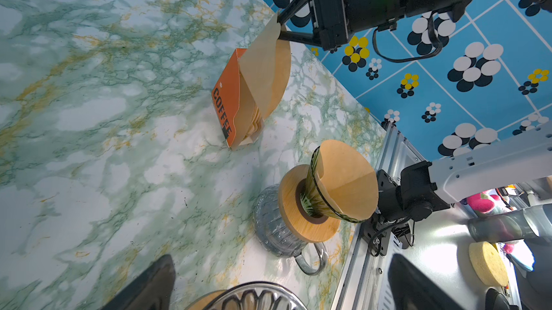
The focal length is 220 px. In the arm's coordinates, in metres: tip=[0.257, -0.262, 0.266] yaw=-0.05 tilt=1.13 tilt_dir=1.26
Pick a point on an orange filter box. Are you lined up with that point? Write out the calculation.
Orange filter box: at (228, 104)
Spot straight below the gripper: (183, 288)
Offset right in the picture ≈ 0.008 m
Offset up in the picture ≈ 0.247 m
Picture right, in the arm's axes = (cos(yaw), sin(yaw)) = (cos(-0.05), sin(-0.05)) = (0.999, -0.050)
Picture up, in the arm's axes = (-sin(yaw), cos(yaw)) = (0.050, 0.999)
Move = offset right × picture right + offset up × picture up = 0.008 × (0.999, -0.050) + 0.247 × (0.050, 0.999) = (0.020, 0.246) m
Goal = tip + move = (0.257, -0.262) + (0.020, 0.246) = (0.277, -0.016) m
Length of the move = √(0.020² + 0.246²) = 0.247 m
Lined up (within 0.02 m)? 0.247 ≥ 0.02, so no
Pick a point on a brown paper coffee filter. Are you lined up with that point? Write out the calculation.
Brown paper coffee filter: at (264, 69)
Spot straight below the gripper: (183, 288)
Offset right in the picture ≈ 0.028 m
Offset up in the picture ≈ 0.229 m
Picture right, in the arm's axes = (cos(yaw), sin(yaw)) = (cos(-0.05), sin(-0.05)) = (0.999, -0.050)
Picture up, in the arm's axes = (-sin(yaw), cos(yaw)) = (0.050, 0.999)
Move = offset right × picture right + offset up × picture up = 0.028 × (0.999, -0.050) + 0.229 × (0.050, 0.999) = (0.039, 0.227) m
Goal = tip + move = (0.257, -0.262) + (0.039, 0.227) = (0.296, -0.035) m
Length of the move = √(0.039² + 0.227²) = 0.230 m
Lined up (within 0.02 m)? 0.230 ≥ 0.02, so no
